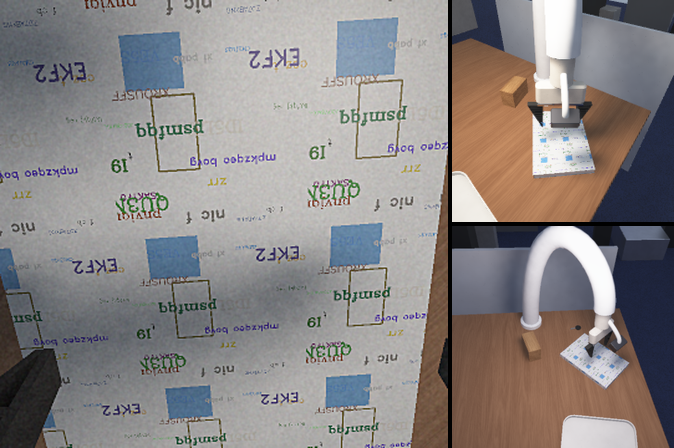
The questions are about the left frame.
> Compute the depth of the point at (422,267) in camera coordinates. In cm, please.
15.1
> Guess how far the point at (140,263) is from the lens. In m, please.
0.146
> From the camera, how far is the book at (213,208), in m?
0.140
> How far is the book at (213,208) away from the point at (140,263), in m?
0.032
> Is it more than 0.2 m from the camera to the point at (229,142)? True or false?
False
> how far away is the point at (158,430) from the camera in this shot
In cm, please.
17.2
